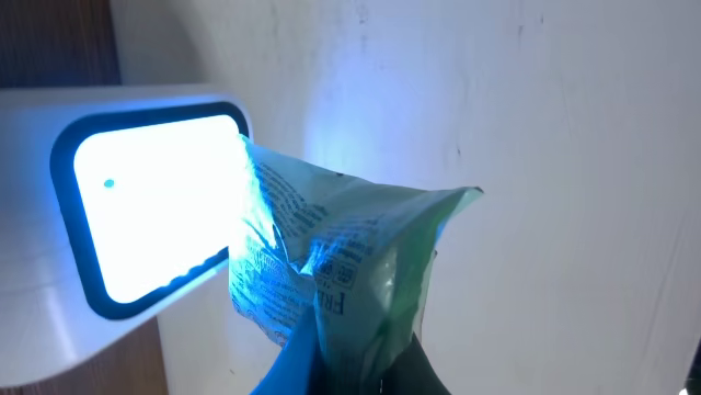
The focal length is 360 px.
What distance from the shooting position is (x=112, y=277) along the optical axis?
0.394 feet

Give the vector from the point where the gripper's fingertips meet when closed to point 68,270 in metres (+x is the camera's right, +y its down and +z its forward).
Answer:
(-0.085, -0.012, 0.013)

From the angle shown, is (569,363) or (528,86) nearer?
(528,86)

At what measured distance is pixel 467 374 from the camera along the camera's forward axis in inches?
9.77

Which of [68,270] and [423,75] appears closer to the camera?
[68,270]

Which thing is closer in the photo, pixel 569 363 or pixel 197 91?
pixel 197 91

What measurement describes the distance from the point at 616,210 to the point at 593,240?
0.022 m

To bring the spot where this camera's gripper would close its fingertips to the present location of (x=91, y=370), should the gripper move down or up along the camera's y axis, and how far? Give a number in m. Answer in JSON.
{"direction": "down", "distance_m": 0.064}

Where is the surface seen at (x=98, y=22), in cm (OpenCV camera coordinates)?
(-13.5, -9.4, 19.1)

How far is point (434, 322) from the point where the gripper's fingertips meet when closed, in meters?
0.165

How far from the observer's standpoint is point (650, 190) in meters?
0.205

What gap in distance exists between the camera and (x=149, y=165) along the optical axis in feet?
0.424

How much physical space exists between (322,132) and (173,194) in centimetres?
9.8

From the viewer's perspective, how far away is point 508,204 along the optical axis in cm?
21.5

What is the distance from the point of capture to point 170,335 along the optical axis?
26.2 cm

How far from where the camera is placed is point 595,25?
0.186 m

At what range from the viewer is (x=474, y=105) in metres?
0.202

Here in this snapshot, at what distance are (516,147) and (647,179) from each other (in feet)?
0.254

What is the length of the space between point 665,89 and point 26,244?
28.6cm

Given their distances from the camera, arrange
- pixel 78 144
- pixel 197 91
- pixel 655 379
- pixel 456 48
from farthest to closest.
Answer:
pixel 655 379 → pixel 456 48 → pixel 197 91 → pixel 78 144

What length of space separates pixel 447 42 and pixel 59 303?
0.673ft

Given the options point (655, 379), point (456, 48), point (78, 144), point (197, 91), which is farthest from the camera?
point (655, 379)

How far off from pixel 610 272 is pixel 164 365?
32.0 centimetres

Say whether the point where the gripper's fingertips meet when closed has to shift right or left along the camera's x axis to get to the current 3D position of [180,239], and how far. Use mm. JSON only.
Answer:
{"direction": "left", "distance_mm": 69}

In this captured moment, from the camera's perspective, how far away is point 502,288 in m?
0.229

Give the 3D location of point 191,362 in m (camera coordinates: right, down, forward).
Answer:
(-0.118, 0.126, 0.267)

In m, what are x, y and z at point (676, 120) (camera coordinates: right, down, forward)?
(0.181, -0.042, 0.194)
